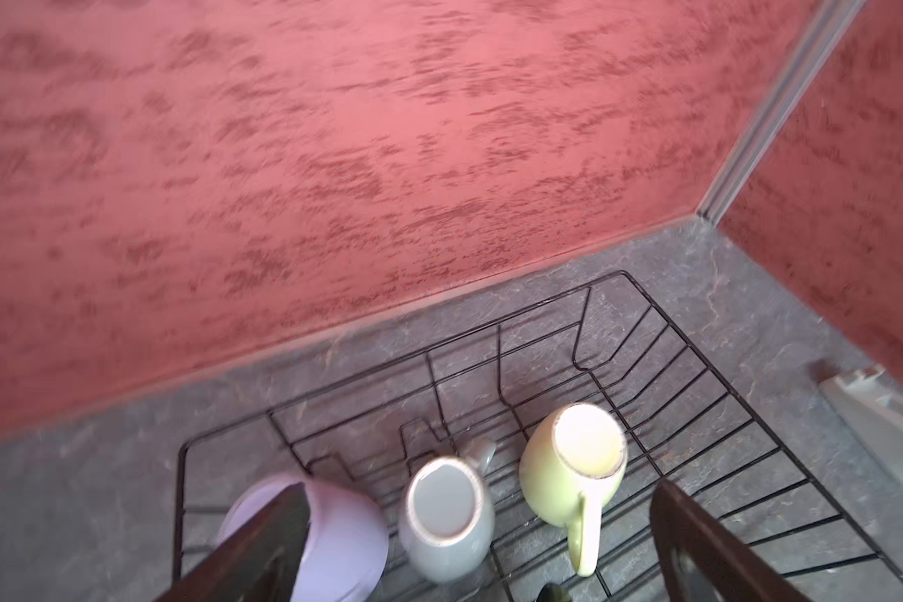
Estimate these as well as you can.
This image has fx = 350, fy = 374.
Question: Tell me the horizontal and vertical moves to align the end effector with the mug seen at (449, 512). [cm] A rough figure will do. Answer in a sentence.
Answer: Along its own axes, the gripper should go toward the mug seen at (449, 512) by 2 cm to the left and 14 cm down.

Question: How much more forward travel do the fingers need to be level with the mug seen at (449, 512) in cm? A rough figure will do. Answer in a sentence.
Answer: Measured along the approach axis, the fingertips are short of the mug seen at (449, 512) by 9 cm.

